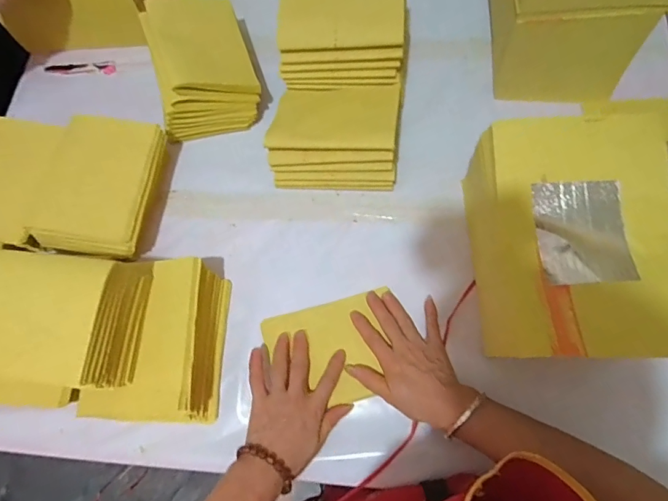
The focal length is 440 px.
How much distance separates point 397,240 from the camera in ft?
1.853

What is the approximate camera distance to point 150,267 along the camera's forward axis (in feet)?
1.641

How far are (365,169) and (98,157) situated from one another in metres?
0.331

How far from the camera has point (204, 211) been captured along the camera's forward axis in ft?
1.967

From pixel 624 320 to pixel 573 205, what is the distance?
112 mm

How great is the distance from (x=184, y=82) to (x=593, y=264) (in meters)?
0.501

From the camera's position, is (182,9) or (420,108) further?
(420,108)

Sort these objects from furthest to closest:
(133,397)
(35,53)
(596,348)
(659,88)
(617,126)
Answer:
1. (35,53)
2. (659,88)
3. (133,397)
4. (617,126)
5. (596,348)

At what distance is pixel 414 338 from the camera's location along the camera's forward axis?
502mm

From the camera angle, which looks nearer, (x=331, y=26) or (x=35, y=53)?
(x=331, y=26)

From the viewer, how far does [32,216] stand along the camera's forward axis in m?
0.539

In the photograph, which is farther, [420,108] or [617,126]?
[420,108]

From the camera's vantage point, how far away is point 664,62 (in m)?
0.591

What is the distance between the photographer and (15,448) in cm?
54.8

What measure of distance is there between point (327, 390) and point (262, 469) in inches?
3.97

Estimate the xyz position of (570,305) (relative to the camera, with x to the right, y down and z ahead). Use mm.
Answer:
(204, 47, 369)

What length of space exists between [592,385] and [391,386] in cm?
23.1

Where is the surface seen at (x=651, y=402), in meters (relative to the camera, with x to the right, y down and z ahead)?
(0.349, 0.167, 0.471)

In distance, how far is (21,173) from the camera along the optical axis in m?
0.550

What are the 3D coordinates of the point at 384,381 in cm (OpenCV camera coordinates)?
(5.6, 14.4, 48.6)

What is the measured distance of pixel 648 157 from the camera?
39.6 centimetres

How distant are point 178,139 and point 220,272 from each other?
21.5 cm

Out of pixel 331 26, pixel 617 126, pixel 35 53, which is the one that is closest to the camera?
pixel 617 126
